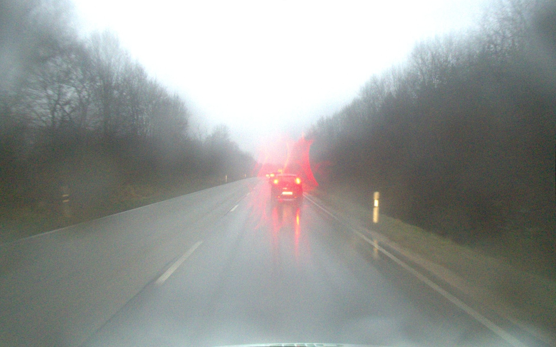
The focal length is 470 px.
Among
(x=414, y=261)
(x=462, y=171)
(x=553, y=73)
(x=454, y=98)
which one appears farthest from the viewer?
(x=454, y=98)

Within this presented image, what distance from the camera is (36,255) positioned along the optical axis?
8.52m

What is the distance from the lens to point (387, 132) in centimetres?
3009

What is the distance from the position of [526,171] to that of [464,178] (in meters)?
2.16

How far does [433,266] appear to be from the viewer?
7.93 m

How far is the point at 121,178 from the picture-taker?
31.2m

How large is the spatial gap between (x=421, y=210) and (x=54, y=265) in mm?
18256

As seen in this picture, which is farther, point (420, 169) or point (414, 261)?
point (420, 169)

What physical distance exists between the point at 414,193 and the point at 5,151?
58.3 ft

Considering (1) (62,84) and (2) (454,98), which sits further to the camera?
(1) (62,84)

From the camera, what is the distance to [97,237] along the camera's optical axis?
1058cm

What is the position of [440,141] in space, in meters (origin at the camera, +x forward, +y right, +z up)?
(20.29, 6.84, 1.22)

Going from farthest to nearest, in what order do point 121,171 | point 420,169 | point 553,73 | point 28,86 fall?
point 121,171, point 420,169, point 28,86, point 553,73

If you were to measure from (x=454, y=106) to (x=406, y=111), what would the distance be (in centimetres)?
576

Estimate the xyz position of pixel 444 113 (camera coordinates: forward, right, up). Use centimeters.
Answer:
(2316, 800, 269)

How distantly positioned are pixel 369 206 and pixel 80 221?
862 cm

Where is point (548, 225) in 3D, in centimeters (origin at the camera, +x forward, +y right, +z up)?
(1364, 776, -154)

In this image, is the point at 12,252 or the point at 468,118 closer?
the point at 12,252

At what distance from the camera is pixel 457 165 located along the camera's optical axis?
62.7 feet

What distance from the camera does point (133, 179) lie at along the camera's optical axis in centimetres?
3331

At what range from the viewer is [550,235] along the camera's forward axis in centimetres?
1306

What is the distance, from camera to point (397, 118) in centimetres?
3100

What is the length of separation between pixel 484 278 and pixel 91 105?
28445mm
